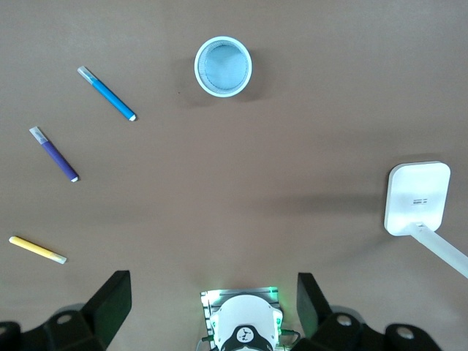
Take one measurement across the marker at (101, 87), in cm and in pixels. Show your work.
Physical size ≈ 13.8 cm
Endpoints: (79, 67), (134, 119)
Size in pixels = √((134 − 79)² + (119 − 67)²) = 76 px
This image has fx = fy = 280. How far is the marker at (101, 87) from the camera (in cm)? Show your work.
Distance from the camera = focal length × physical size ÷ size in pixels = 280 × 13.8 ÷ 76 = 50.8 cm
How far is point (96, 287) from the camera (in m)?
0.72
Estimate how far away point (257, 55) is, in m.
0.52
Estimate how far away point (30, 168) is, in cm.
60.9
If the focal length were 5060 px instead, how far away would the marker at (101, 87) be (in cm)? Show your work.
Distance from the camera = focal length × physical size ÷ size in pixels = 5060 × 13.8 ÷ 76 = 918.8 cm
